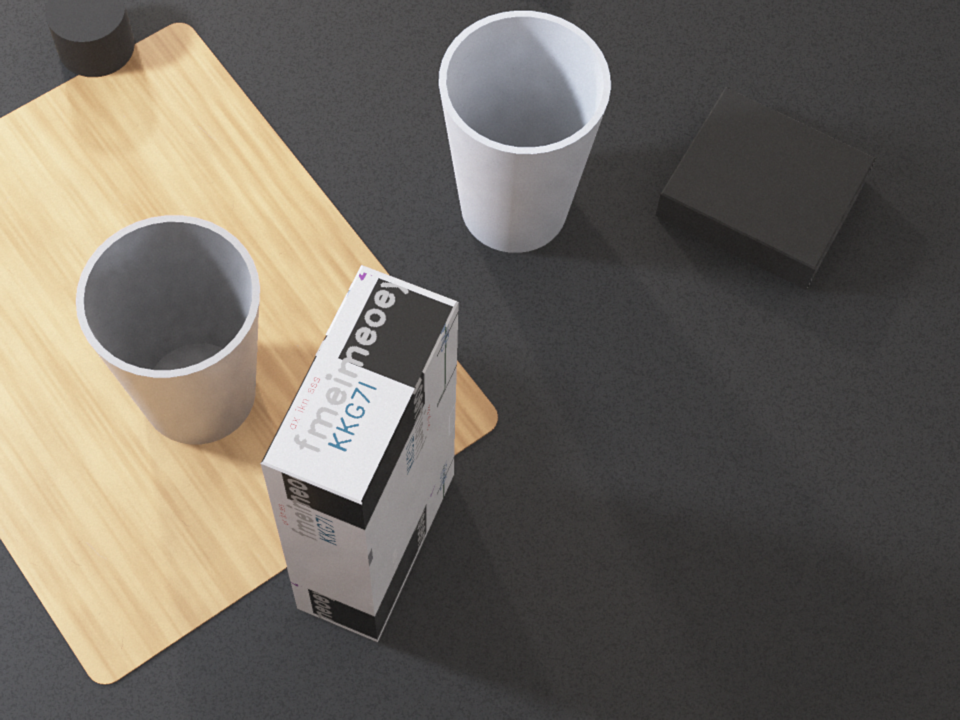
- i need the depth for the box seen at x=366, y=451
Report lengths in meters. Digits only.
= 0.569
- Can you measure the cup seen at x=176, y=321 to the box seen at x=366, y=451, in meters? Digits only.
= 0.211
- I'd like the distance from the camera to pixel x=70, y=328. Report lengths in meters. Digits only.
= 0.774
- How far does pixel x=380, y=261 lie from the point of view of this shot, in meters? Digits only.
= 0.795
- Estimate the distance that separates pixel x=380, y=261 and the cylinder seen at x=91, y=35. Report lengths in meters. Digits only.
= 0.179
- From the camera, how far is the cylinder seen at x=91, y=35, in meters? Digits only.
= 0.809
